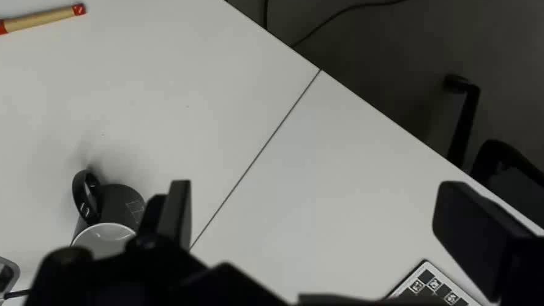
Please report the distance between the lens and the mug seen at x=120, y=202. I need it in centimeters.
Approx. 53.3 cm
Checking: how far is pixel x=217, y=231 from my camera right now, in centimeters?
Approx. 61.7 cm
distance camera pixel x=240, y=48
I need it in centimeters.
Approx. 53.8 cm
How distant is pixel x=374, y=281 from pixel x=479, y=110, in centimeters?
Approx. 117.8 cm
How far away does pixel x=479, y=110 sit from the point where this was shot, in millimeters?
Approx. 1683 mm
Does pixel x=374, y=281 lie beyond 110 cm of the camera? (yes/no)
No
